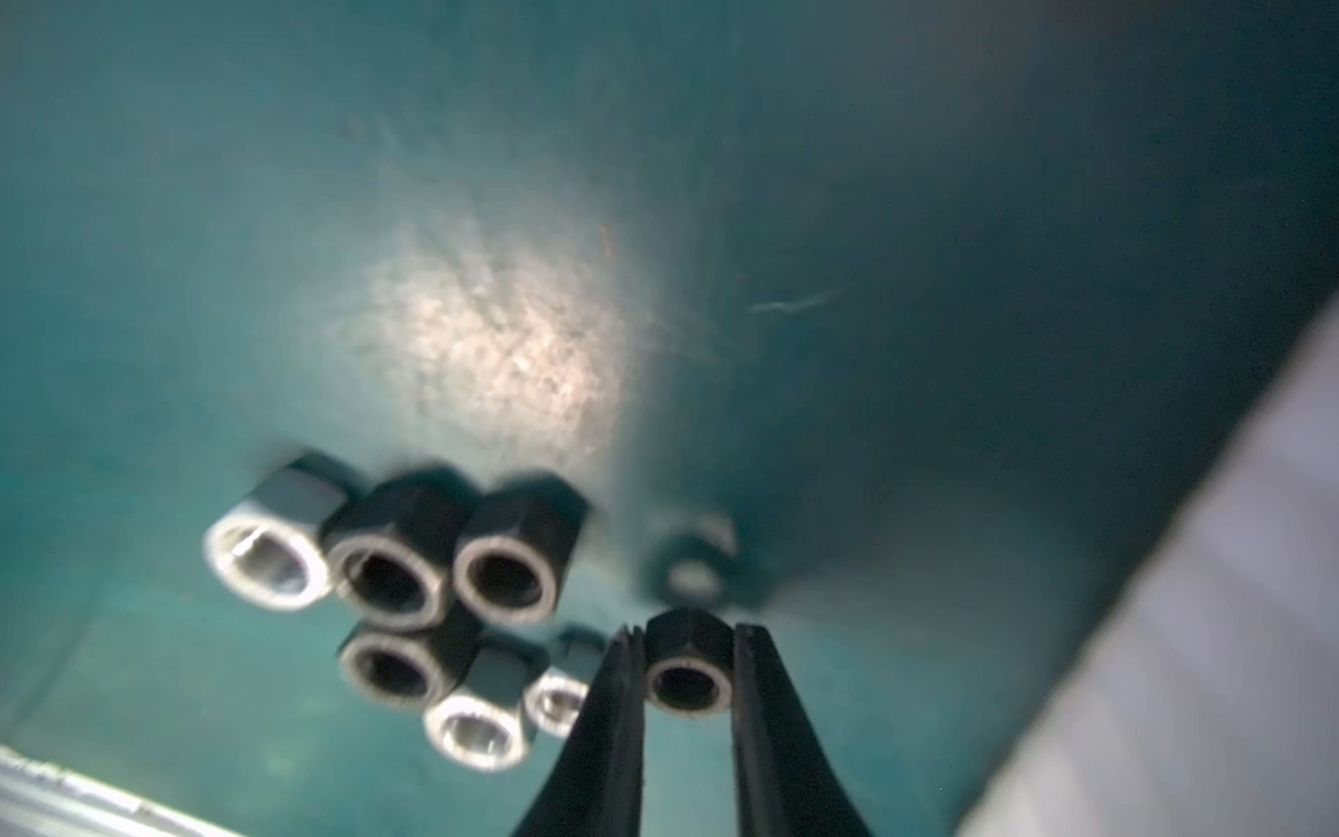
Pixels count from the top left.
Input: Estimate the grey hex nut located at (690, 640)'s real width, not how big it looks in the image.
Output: 1.6 cm
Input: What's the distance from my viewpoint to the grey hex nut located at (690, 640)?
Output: 8.6 cm
